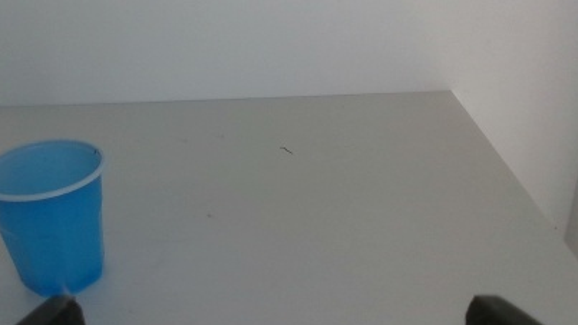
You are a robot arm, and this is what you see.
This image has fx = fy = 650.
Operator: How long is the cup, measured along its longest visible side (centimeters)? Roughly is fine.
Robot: About 9cm.
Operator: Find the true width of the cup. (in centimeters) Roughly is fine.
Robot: Somewhere near 6cm.
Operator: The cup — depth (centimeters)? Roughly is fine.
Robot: The cup sits about 35cm away.
